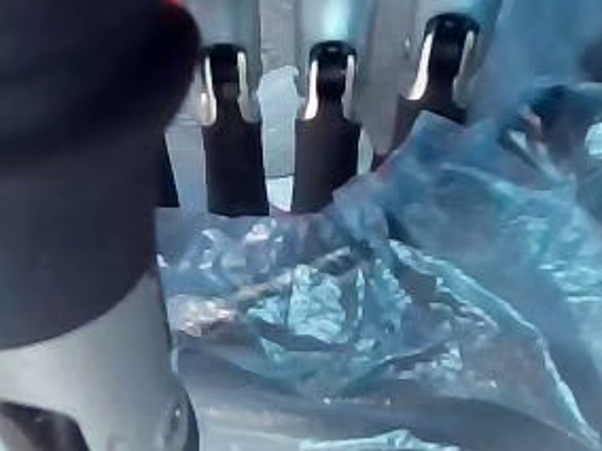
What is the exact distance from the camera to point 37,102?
0.167 ft

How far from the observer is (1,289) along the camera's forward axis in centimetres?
6.0

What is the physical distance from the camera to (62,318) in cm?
6.7

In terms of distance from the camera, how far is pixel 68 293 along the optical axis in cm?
6.5

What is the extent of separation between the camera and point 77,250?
0.062 meters

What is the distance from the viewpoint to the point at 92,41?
0.051m

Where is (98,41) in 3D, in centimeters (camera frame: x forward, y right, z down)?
(5.2, -1.7, -1.5)

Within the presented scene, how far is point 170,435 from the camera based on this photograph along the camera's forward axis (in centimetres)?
9.8

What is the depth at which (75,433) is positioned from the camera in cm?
8.2

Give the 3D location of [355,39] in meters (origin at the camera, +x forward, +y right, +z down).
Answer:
(0.122, 0.010, -0.036)

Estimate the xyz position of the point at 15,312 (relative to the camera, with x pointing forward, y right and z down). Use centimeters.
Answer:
(6.3, -2.9, 0.9)

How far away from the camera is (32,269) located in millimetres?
61
